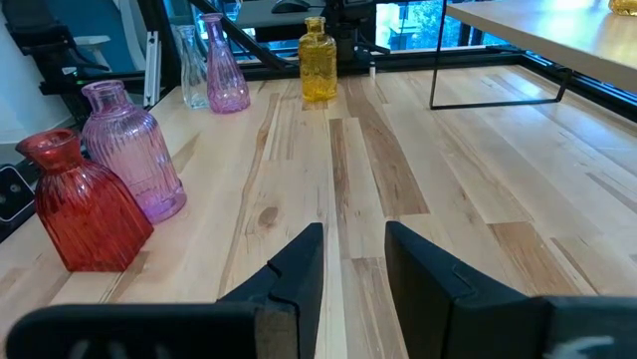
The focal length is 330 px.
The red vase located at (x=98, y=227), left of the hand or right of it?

Left, as far as I can tell.

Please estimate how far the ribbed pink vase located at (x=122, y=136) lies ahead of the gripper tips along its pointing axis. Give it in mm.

Around 171 millimetres forward.

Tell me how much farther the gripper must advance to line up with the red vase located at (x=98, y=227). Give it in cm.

Close to 12.4 centimetres.

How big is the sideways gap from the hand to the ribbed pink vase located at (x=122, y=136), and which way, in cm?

Something like 18.1 centimetres left.

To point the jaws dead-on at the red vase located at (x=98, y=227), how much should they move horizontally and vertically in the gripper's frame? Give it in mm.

Go 187 millimetres left and 66 millimetres down.

